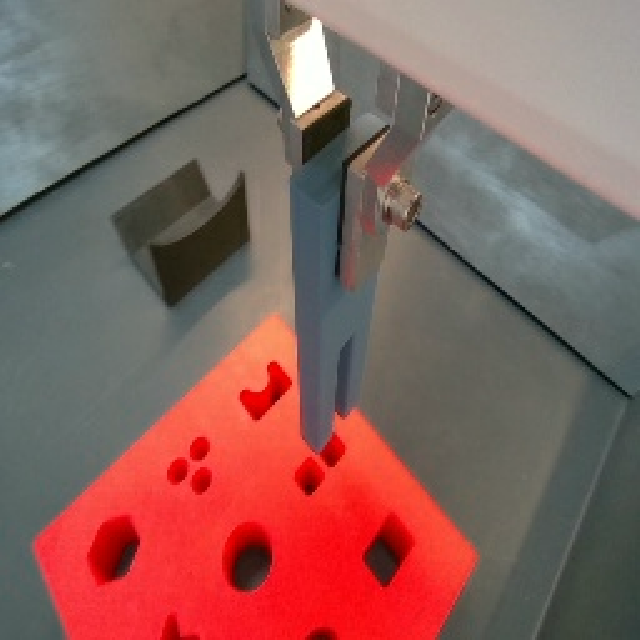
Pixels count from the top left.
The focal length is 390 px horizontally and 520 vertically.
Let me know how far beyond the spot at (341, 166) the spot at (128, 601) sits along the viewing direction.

The offset in depth of the spot at (128, 601) relative to the spot at (341, 166) is 134 millimetres.

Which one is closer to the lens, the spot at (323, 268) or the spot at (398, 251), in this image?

Of the spot at (323, 268) and the spot at (398, 251), the one in front from the camera's view is the spot at (323, 268).

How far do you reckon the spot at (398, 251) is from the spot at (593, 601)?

The distance from the spot at (398, 251) to the spot at (593, 601) is 312 millimetres.

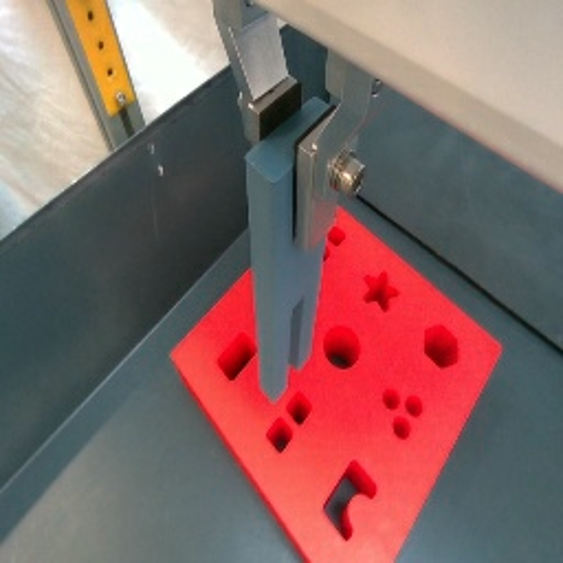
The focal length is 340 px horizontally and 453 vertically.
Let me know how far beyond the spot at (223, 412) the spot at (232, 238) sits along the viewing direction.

The offset in depth of the spot at (232, 238) relative to the spot at (223, 412) is 146 millimetres.

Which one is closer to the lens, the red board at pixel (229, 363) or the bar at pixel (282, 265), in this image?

Of the red board at pixel (229, 363) and the bar at pixel (282, 265), the one in front from the camera's view is the bar.

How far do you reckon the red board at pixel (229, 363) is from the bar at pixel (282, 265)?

The distance from the red board at pixel (229, 363) to the bar at pixel (282, 265) is 215 millimetres.

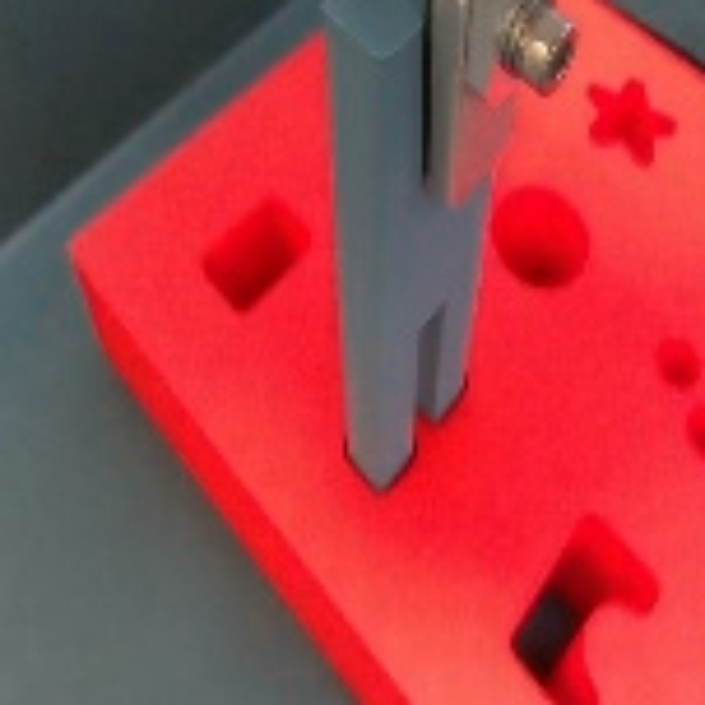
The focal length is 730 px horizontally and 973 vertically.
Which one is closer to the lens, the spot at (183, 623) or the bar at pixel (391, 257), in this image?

Of the spot at (183, 623) and the bar at pixel (391, 257), the one in front from the camera's view is the bar at pixel (391, 257).

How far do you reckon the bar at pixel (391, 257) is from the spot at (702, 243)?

The distance from the bar at pixel (391, 257) to the spot at (702, 243) is 160 millimetres.

